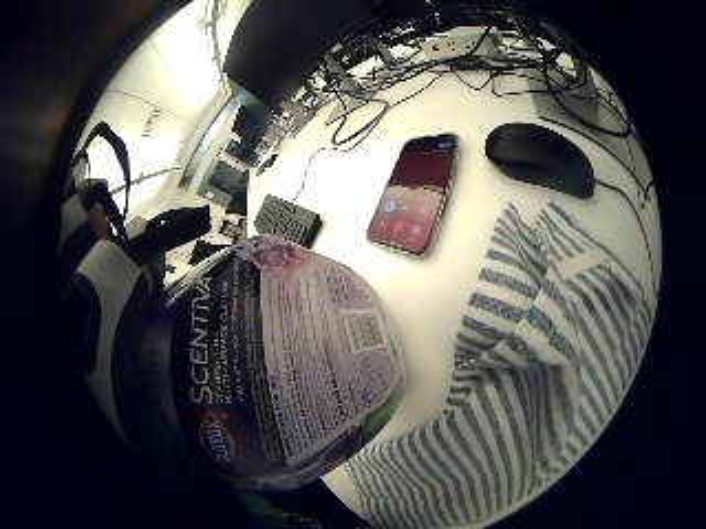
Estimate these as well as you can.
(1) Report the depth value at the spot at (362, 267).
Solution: Approximately 18.6 cm
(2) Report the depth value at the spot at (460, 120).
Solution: Approximately 15.8 cm
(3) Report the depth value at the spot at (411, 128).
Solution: Approximately 21.4 cm
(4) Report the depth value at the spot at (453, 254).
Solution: Approximately 12.7 cm
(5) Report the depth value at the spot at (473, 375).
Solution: Approximately 7.4 cm
